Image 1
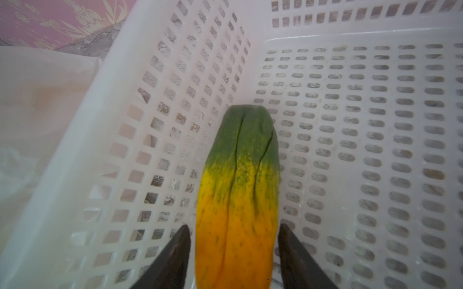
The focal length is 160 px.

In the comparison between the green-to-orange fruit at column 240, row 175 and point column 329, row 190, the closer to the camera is the green-to-orange fruit at column 240, row 175.
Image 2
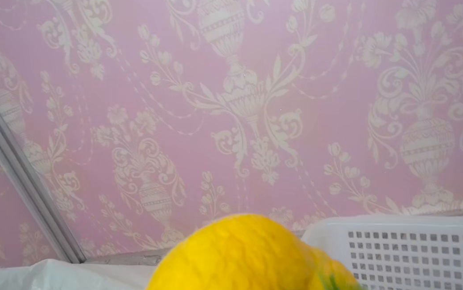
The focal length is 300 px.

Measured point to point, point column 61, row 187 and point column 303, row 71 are 65 centimeters apart.
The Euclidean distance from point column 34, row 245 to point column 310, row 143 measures 72 centimeters.
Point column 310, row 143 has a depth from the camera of 54 centimeters.
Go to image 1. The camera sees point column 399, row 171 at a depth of 11 centimeters.
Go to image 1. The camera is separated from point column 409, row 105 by 12 centimeters.
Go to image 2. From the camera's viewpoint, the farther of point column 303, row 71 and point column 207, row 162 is point column 207, row 162.
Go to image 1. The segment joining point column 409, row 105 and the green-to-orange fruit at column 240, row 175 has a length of 13 centimeters.
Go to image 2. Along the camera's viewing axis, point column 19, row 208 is 76 centimeters out.
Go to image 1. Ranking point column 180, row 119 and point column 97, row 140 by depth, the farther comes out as point column 180, row 119.
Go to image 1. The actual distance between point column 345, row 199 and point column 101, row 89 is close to 16 centimeters.
